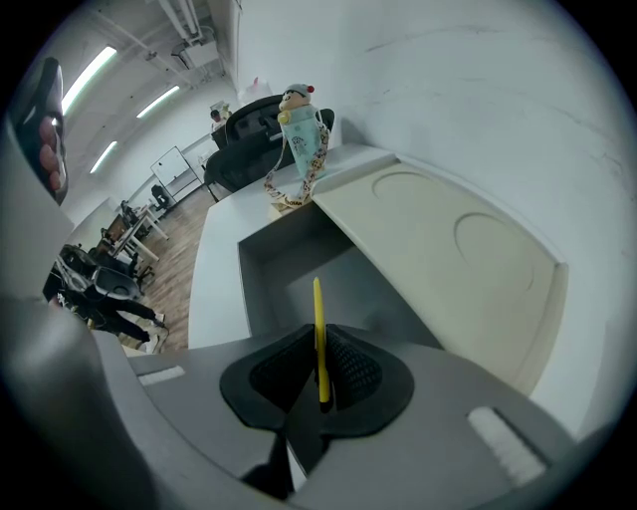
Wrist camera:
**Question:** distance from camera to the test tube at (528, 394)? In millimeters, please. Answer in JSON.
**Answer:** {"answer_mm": null}

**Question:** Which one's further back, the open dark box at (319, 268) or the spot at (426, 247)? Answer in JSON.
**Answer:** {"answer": "open dark box at (319, 268)"}

